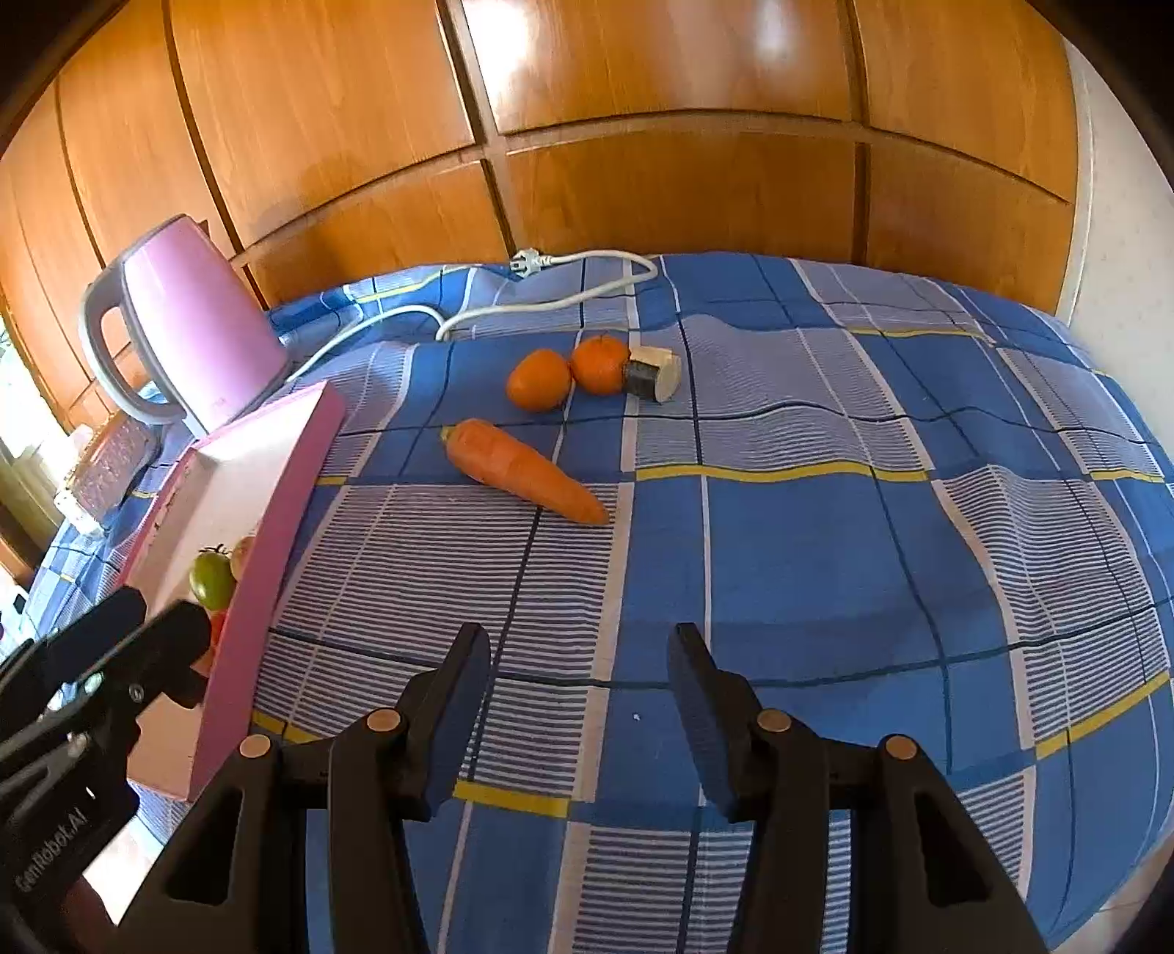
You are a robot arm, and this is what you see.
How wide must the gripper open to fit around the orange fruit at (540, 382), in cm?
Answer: approx. 4.0 centimeters
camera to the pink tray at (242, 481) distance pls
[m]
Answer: approx. 0.285 meters
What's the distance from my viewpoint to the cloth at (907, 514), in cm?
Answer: approx. 17.4 centimeters
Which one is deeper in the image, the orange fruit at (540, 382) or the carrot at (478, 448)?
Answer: the orange fruit
